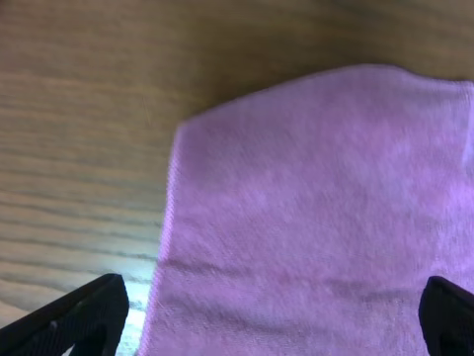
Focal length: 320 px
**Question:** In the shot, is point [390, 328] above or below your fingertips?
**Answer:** Below.

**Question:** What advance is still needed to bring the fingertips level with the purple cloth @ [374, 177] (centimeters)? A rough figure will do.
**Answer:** Approx. 11 centimeters.

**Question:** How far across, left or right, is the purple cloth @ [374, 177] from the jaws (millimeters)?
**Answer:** Right 67 millimeters.

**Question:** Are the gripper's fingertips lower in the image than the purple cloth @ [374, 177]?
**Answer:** Yes.

